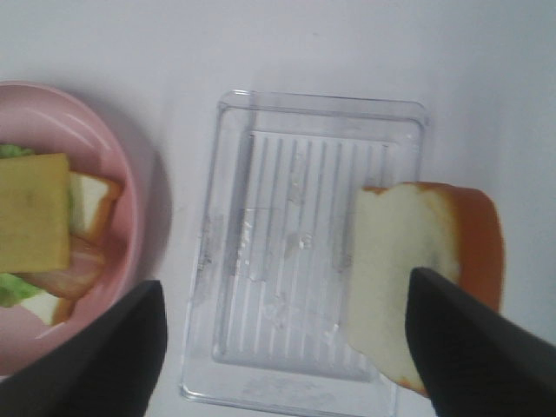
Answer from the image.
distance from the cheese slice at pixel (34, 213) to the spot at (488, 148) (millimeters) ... 320
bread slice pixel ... (391, 261)
